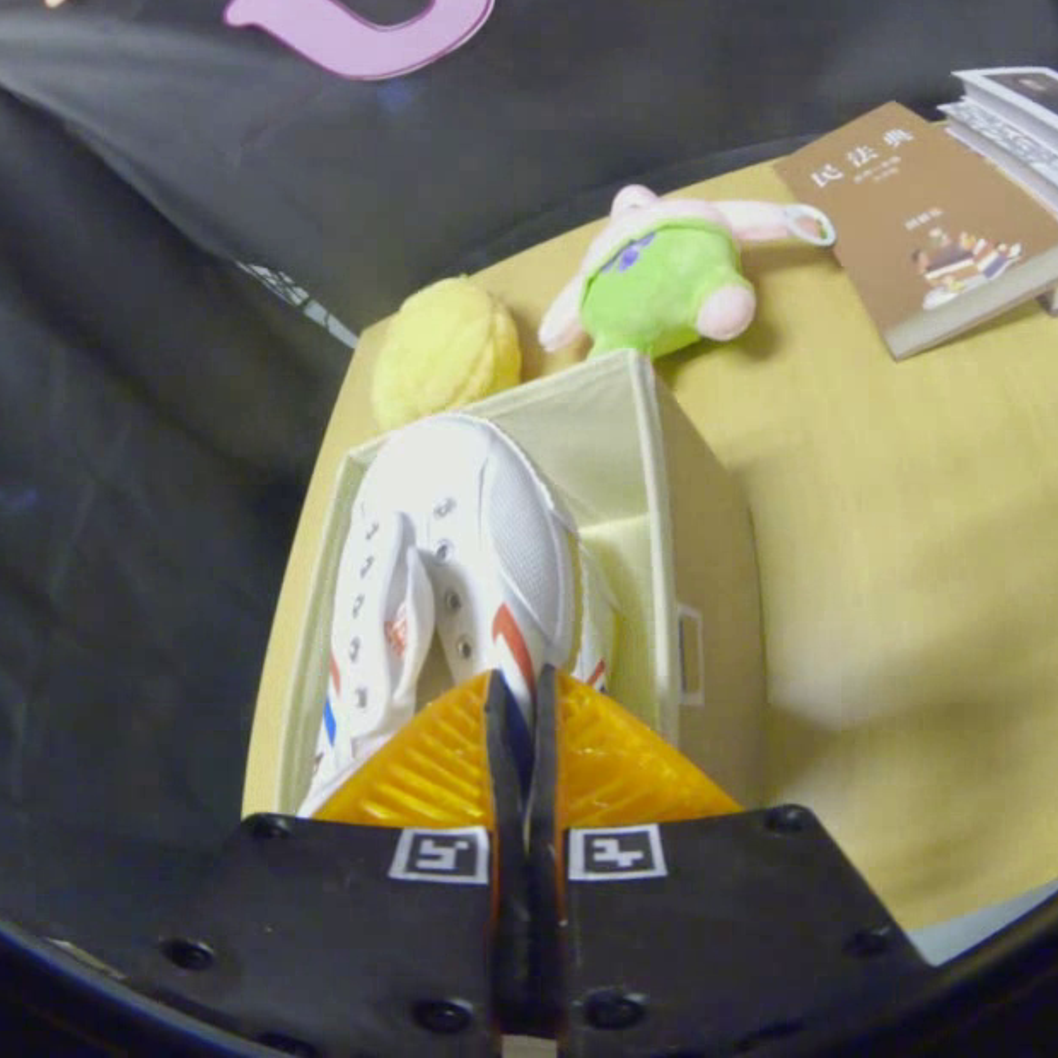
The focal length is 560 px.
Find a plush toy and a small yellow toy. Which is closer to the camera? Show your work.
Plush toy: pixel (661, 292), depth ≈ 36.8 cm
Small yellow toy: pixel (449, 360), depth ≈ 47.7 cm
Comparison: 36.8 < 47.7
Closer to the camera: plush toy
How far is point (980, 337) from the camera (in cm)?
29.4
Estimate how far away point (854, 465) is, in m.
0.32
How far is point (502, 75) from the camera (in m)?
0.55
